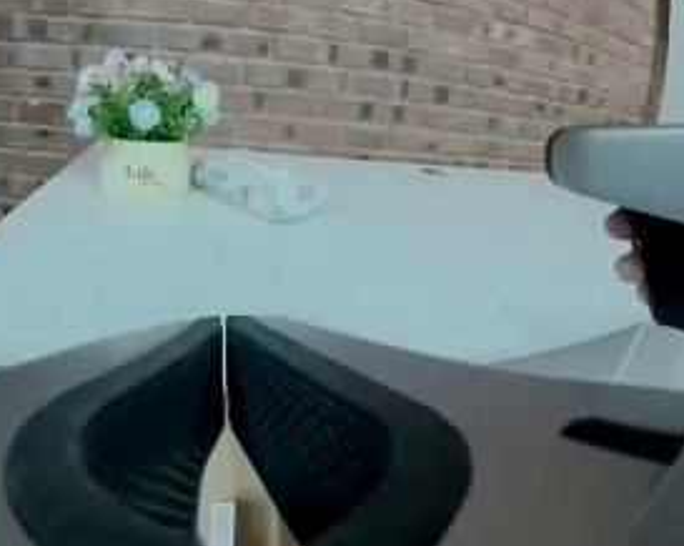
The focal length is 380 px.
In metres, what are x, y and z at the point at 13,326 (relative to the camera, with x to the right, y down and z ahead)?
(-0.213, 0.054, 0.202)

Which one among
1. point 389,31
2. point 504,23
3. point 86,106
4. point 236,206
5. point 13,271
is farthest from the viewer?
point 504,23

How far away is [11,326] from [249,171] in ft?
1.06

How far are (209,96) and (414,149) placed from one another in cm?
61.1

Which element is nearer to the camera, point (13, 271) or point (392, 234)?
point (13, 271)

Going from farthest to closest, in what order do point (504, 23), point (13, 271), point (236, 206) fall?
point (504, 23), point (236, 206), point (13, 271)

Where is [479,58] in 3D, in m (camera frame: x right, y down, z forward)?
(0.368, -0.487, 0.852)

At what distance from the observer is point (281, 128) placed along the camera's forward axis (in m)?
0.75

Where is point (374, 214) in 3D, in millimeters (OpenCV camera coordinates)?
(48, -82, 558)

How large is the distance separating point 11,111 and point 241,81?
49.3 centimetres

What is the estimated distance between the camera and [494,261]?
503mm

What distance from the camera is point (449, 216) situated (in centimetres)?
61.8

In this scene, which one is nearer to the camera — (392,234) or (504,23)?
(392,234)

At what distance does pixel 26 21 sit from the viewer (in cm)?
42.4

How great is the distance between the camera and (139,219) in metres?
0.38

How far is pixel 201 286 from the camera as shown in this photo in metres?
0.31

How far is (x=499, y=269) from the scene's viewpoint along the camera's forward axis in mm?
485

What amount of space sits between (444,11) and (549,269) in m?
0.62

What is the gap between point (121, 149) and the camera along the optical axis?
1.245 ft

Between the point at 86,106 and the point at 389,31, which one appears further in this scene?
the point at 389,31

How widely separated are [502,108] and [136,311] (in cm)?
100.1

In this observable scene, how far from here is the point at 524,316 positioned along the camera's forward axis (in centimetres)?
40.2

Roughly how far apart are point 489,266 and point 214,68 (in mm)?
585
